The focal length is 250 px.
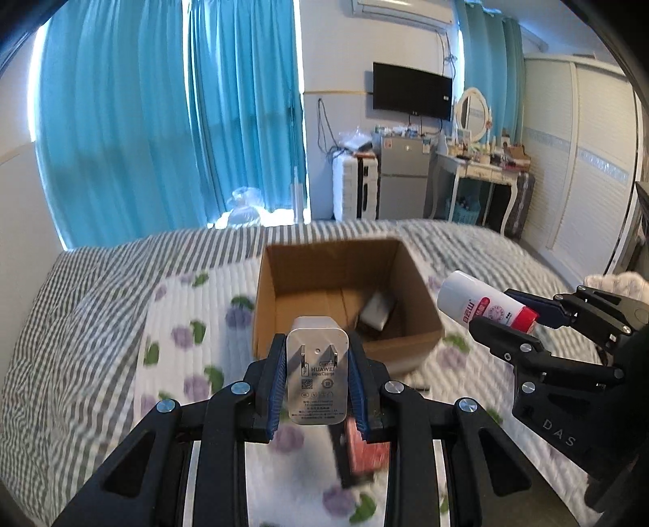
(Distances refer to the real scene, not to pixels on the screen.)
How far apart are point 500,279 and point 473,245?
14.3 centimetres

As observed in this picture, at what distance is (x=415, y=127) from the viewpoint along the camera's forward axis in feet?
5.668

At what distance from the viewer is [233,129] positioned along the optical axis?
5.911 feet

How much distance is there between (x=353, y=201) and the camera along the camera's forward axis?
1743 millimetres

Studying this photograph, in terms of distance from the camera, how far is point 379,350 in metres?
0.245

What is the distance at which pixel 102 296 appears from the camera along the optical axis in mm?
374

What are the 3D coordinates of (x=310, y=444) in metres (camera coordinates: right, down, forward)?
(-0.007, 0.208, 0.261)

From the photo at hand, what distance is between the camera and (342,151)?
1718mm

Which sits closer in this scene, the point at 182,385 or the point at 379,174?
the point at 182,385

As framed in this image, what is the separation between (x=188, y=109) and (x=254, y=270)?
190.9cm

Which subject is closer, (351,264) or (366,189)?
(351,264)

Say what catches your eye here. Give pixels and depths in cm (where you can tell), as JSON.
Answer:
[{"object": "bed", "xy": [81, 324]}, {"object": "box", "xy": [344, 292], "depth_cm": 43.2}, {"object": "charger", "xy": [317, 377], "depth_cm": 10.0}]

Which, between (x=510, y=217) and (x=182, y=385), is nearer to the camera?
(x=182, y=385)

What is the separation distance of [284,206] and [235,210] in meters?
0.791

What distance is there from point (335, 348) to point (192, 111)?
227.0 cm

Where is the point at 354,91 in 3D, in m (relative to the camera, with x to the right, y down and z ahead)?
(0.310, -1.492, 1.582)

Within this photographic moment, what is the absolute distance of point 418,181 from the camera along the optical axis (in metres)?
1.694

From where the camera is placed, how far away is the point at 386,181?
5.511 feet
